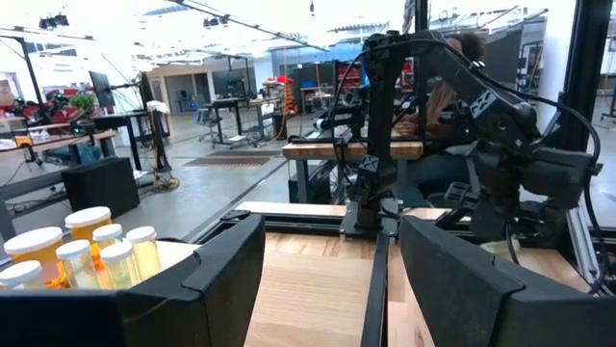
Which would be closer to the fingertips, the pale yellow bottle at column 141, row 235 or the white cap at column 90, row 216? The pale yellow bottle
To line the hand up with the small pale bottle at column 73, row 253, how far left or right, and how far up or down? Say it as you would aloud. Twenty-three centimetres to the left and eleven centimetres down
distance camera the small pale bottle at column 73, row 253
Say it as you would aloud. Twenty-nine centimetres
